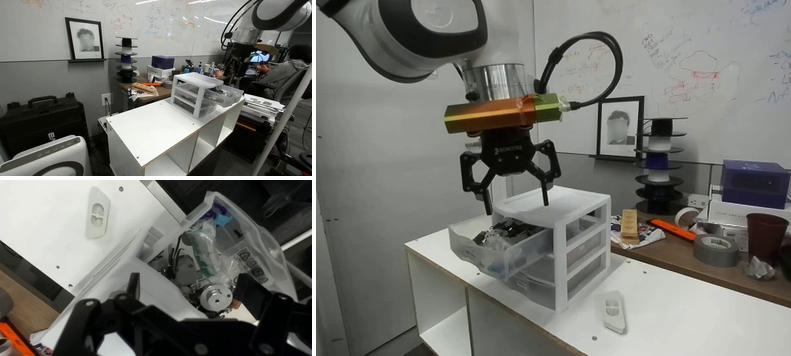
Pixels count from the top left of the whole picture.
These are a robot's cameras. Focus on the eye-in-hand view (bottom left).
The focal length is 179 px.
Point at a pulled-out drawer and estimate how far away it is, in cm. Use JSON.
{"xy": [258, 238], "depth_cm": 17.6}
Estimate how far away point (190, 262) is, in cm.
22.0
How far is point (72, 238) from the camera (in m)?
0.362
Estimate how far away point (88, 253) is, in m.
0.373
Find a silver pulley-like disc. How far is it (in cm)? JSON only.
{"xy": [216, 297], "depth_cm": 23.9}
